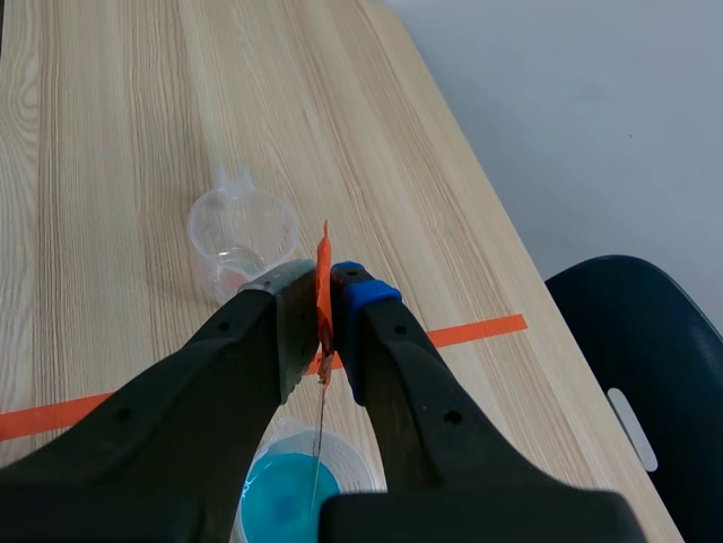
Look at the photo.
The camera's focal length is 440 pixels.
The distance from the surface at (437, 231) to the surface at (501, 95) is 480mm.
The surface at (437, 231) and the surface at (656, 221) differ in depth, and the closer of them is the surface at (437, 231).
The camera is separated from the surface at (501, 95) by 899mm.
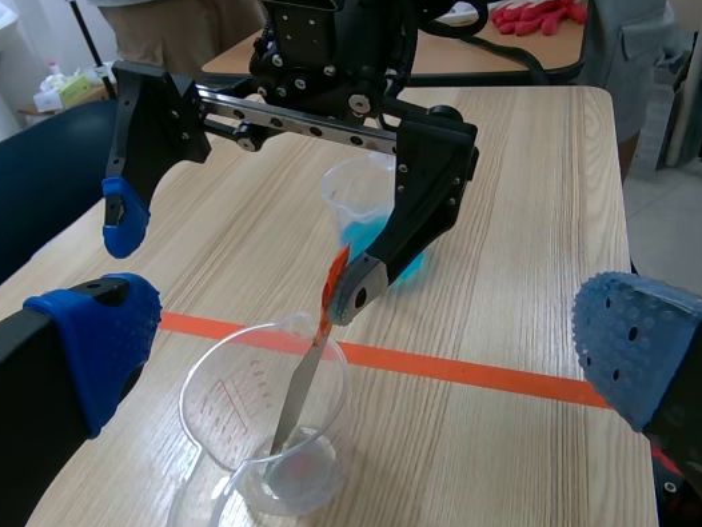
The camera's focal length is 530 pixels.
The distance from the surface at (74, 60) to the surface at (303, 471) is 2462mm.
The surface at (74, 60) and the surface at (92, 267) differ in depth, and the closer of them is the surface at (92, 267).
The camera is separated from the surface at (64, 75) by 2206mm.
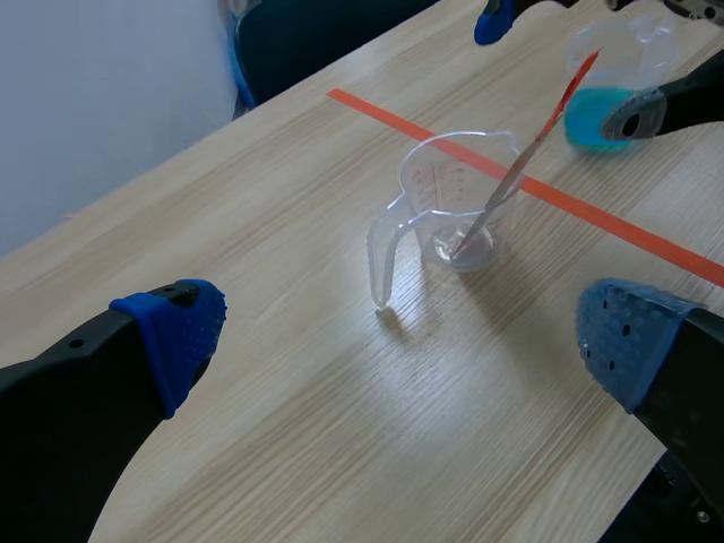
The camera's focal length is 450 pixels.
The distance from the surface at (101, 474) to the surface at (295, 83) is 731mm.
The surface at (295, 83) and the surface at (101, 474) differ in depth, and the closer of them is the surface at (101, 474).
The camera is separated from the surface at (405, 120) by 540mm.
